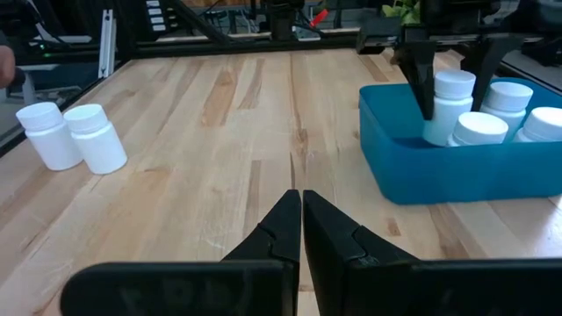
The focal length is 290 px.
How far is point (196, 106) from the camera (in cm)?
45.3
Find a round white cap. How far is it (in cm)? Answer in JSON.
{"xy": [455, 80], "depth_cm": 27.3}
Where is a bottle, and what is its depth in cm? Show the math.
Location: (39, 117)
Opposite edges: (33, 104), (67, 169)
Size in the image = sqrt((67 - 33)^2 + (169 - 104)^2) = 73 px
Actual size: about 7.7 cm
Distance = focal length * actual size / size in the image = 290 * 7.7 / 73 = 30.6 cm
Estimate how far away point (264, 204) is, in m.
0.28
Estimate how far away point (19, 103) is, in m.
1.74
